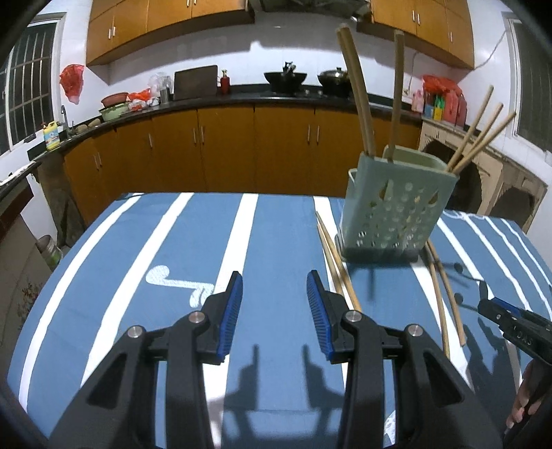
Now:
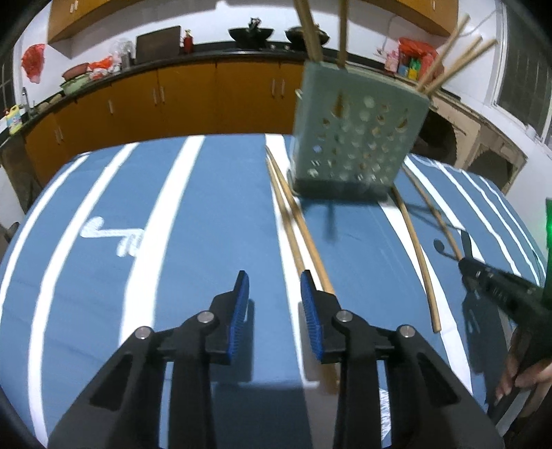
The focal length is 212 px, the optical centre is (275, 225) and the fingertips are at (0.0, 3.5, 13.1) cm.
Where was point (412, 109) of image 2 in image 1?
[442, 187]
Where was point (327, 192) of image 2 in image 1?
[369, 257]
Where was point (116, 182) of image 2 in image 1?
[177, 232]
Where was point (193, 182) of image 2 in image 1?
[253, 243]
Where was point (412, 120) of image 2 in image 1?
[441, 196]
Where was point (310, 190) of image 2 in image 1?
[355, 256]
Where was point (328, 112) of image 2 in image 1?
[376, 196]
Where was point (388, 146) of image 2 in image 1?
[421, 218]
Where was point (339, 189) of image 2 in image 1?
[379, 254]
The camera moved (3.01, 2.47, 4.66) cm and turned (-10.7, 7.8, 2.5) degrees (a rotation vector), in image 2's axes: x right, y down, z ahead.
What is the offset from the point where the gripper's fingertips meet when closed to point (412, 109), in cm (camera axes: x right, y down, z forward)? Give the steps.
Same point in image 1: (442, 187)
Lens distortion: too large to triangulate
Depth by eye ≈ 15.0 cm
Right of the camera ≈ 13.2 cm
Down from the camera ≈ -11.2 cm
Offset = (right, down, depth) − fingertips = (13.2, -11.2, 15.0) − (0.0, 3.5, 13.1) = (13.2, -14.7, 1.9) cm
If I closed now, would that point be between the fingertips? no
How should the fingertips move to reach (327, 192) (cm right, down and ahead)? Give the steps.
Same point in image 1: (369, 257)
Lens distortion: too large to triangulate
Depth by eye ≈ 23.2 cm
Right of the camera ≈ 5.9 cm
Down from the camera ≈ -3.7 cm
Offset = (right, down, depth) − fingertips = (5.9, -3.7, 23.2) − (0.0, 3.5, 13.1) = (5.9, -7.2, 10.1) cm
If I closed now, would that point be between the fingertips? no
